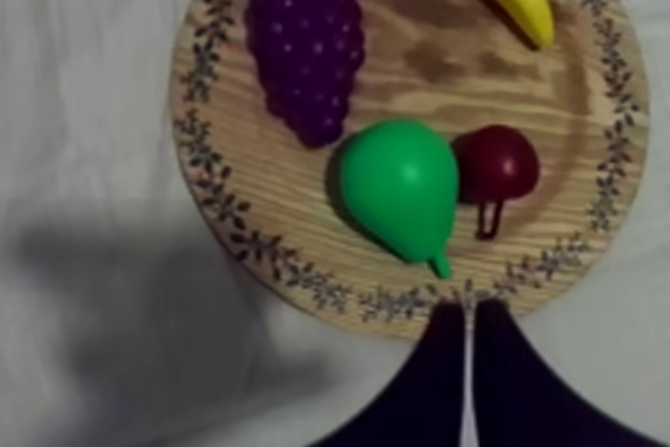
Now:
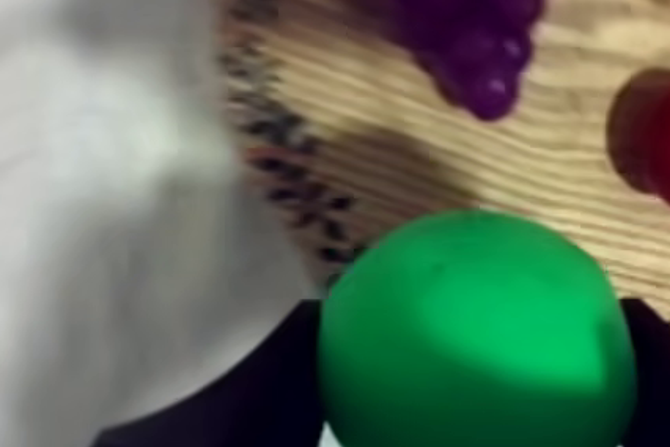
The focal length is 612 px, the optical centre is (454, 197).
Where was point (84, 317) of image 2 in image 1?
[71, 303]
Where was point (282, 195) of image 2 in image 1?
[211, 203]
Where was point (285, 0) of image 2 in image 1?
[214, 90]
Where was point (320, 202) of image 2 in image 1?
[233, 207]
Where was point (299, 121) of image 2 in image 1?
[221, 159]
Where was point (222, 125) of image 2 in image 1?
[175, 166]
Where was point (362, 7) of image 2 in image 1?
[256, 94]
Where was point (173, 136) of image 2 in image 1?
[144, 174]
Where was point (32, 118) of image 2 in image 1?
[50, 164]
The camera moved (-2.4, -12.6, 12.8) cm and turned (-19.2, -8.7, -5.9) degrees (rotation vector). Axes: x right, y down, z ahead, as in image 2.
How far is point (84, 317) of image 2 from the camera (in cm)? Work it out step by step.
Same point in image 1: (71, 303)
Lens distortion: too large to triangulate
Estimated depth ≈ 23.4 cm
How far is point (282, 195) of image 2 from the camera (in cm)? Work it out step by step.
Same point in image 1: (211, 203)
Lens distortion: too large to triangulate
Estimated depth ≈ 21.9 cm
